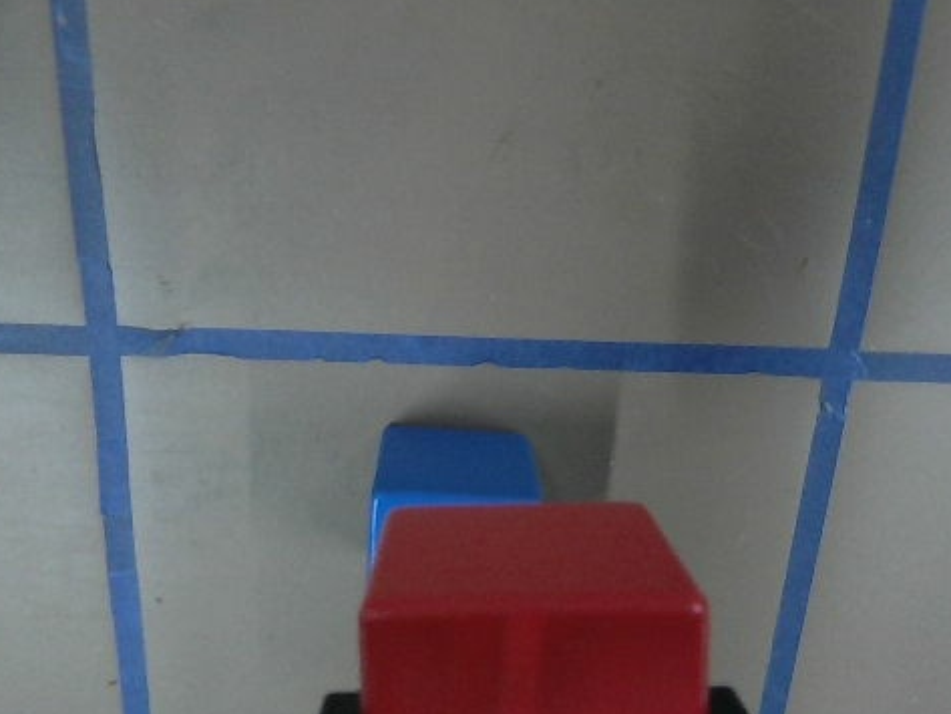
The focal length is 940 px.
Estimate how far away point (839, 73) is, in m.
0.272
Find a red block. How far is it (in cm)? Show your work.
Position in the image: (531, 634)
Edge pixels: (362, 693), (706, 693)
Size in the image = 706 - 362 = 344 px
Real size ~ 4.9 cm
Depth = focal length * real size / size in the image = 940 * 4.9 / 344 = 13.4 cm
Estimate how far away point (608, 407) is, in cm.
30.7
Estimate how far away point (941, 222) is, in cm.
28.8
